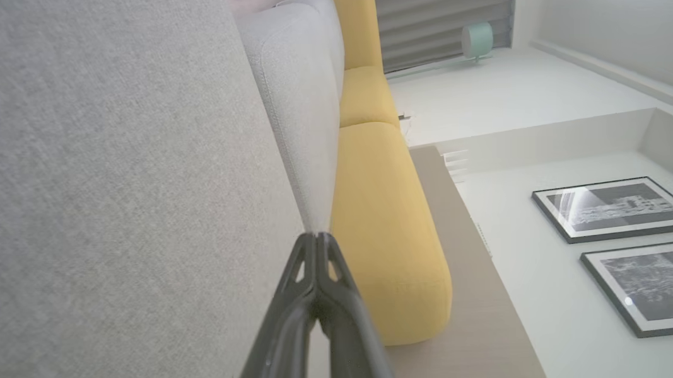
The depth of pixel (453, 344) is 93 cm.
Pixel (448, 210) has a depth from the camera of 148 cm.
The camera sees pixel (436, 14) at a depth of 340 cm.
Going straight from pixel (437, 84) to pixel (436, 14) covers 97 cm.
